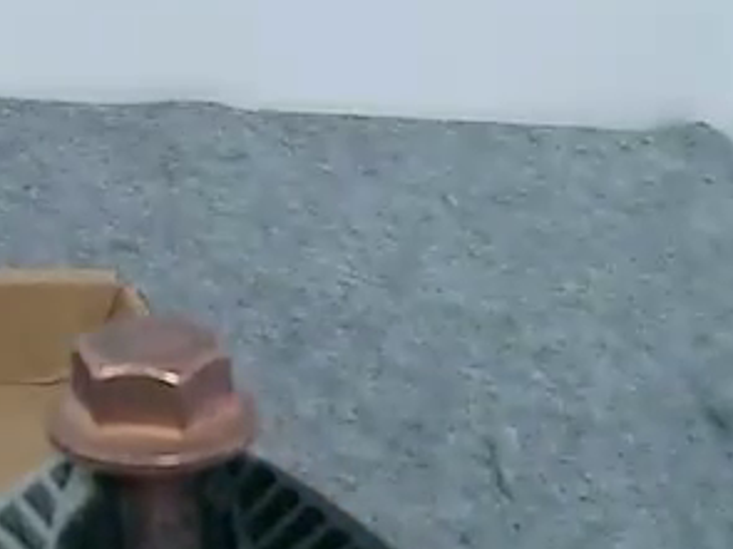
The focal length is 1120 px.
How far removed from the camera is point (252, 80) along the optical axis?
59.3cm

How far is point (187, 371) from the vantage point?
112 mm

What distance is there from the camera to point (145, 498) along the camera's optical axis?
4.50 inches

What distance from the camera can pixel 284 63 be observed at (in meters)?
0.60

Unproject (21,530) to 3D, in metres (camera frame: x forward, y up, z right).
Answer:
(0.107, -0.025, -0.034)

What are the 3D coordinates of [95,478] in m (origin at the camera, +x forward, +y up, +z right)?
(0.115, -0.021, -0.028)

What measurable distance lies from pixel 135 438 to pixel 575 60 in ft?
2.03

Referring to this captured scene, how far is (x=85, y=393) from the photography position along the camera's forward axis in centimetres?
11.4

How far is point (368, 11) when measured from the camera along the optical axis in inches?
23.57

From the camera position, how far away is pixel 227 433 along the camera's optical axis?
0.12 metres

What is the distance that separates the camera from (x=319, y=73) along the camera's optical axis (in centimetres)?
61.1

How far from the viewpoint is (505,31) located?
65.4 centimetres

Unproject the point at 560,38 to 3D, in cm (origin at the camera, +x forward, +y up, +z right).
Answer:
(67.7, 13.6, 11.1)
